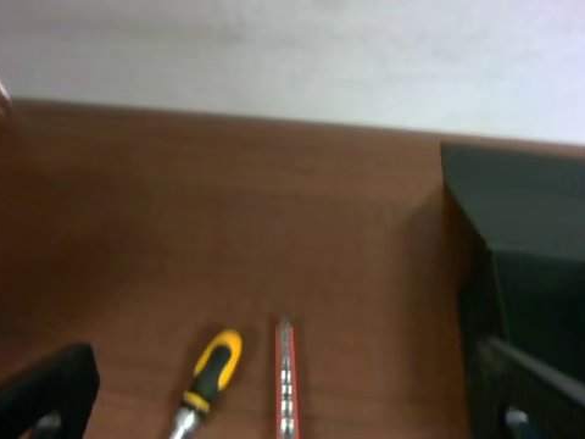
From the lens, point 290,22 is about 49.4 centimetres away.
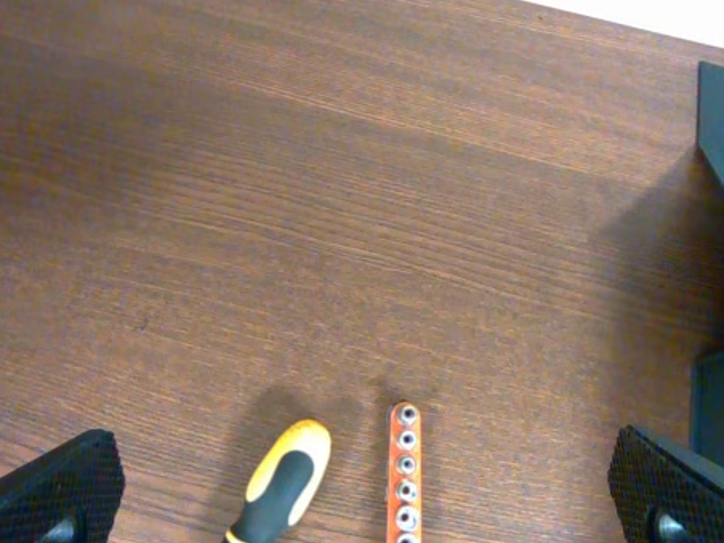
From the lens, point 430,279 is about 32.1 centimetres away.
